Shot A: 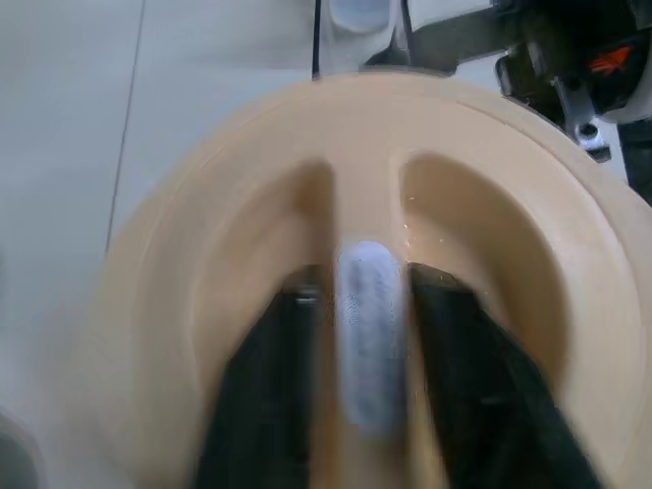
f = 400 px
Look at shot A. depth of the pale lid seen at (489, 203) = 109 mm.
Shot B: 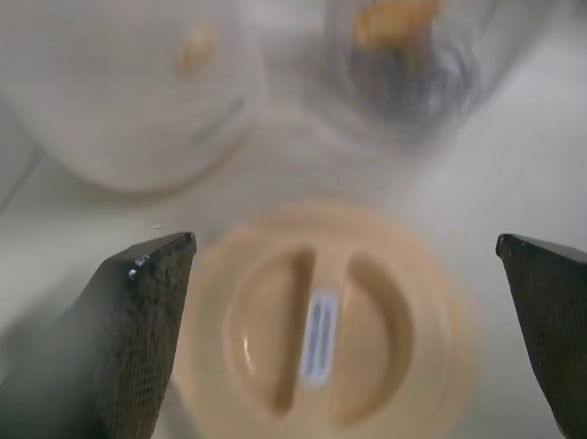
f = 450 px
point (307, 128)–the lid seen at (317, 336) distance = 128 mm.
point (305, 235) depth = 210 mm.
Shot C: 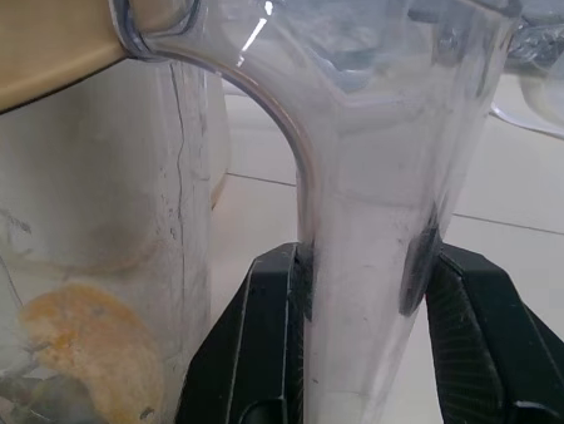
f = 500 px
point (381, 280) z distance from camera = 86 mm.
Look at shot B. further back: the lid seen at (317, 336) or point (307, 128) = Point (307, 128).
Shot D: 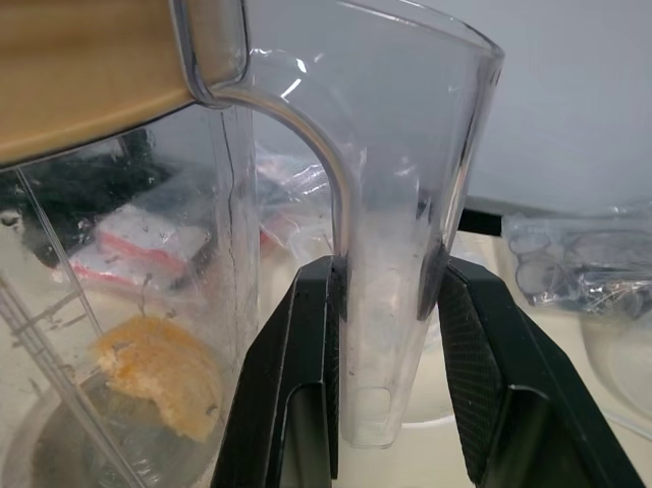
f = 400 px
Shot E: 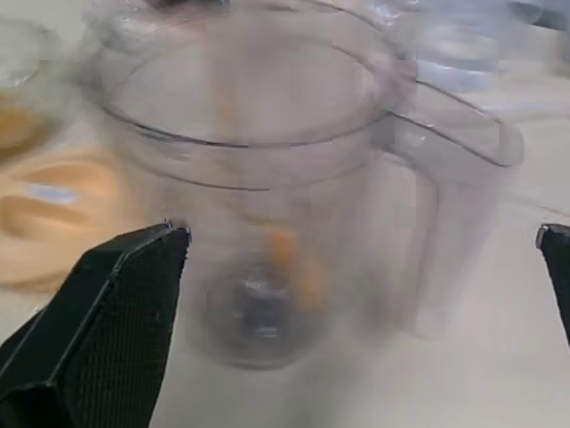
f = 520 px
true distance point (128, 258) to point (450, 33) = 551 mm.
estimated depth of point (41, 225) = 349 mm.
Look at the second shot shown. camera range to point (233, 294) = 203 mm.
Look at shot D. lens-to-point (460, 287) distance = 75 mm.
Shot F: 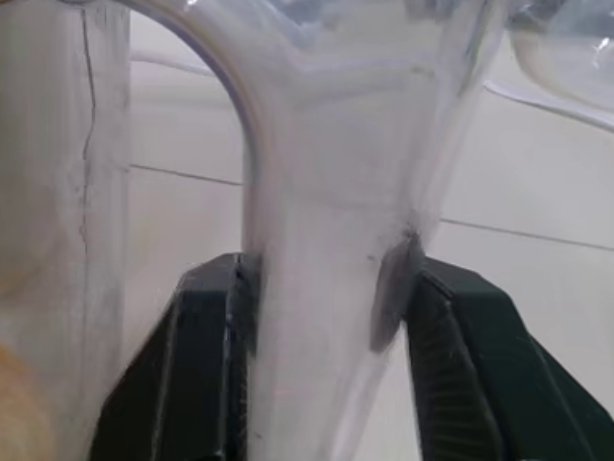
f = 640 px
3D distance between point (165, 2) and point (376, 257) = 43 mm.
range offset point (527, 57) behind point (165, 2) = 374 mm.
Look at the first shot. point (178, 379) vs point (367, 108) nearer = Point (178, 379).
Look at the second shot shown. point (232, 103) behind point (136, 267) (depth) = 178 mm.
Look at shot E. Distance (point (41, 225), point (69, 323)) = 314 mm.
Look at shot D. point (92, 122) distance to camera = 64 mm.
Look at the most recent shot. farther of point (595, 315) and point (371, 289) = Point (595, 315).
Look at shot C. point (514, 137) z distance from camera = 386 mm.
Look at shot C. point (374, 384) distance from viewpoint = 108 mm.
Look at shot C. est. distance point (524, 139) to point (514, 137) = 7 mm.
